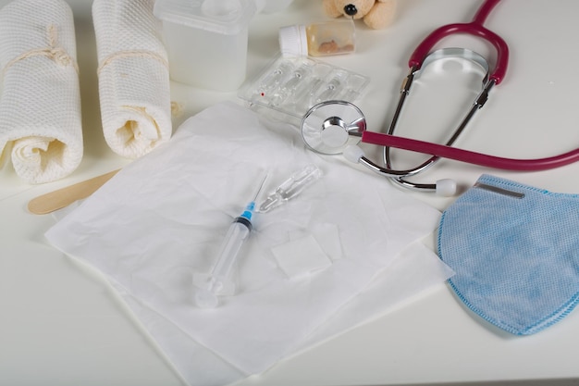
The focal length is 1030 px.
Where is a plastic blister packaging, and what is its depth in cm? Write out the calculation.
Pixel: (300, 86)
Endpoints: (239, 93), (369, 79)
Size in the image = √((369 − 239)² + (93 − 79)²) = 131 px
Actual size ≈ 10.2 cm
Distance from the camera = focal length × actual size / size in the image = 1030 × 10.2 / 131 = 80.2 cm
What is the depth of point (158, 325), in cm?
64.8
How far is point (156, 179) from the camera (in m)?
0.728
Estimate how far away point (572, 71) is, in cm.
83.3
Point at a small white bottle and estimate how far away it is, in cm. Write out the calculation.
Pixel: (318, 39)
Endpoints: (279, 43), (355, 35)
Size in the image = √((355 − 279)² + (43 − 35)²) = 76 px
Actual size ≈ 6.2 cm
Distance from the camera = focal length × actual size / size in the image = 1030 × 6.2 / 76 = 84.0 cm
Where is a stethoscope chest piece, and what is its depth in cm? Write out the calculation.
Pixel: (332, 127)
Endpoints: (301, 135), (364, 118)
Size in the image = √((364 − 301)² + (135 − 118)²) = 65 px
Actual size ≈ 4.7 cm
Distance from the camera = focal length × actual size / size in the image = 1030 × 4.7 / 65 = 74.5 cm
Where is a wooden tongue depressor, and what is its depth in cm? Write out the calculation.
Pixel: (67, 194)
Endpoints: (28, 209), (117, 170)
Size in the image = √((117 − 28)² + (209 − 170)²) = 97 px
Actual size ≈ 6.8 cm
Distance from the camera = focal length × actual size / size in the image = 1030 × 6.8 / 97 = 72.2 cm
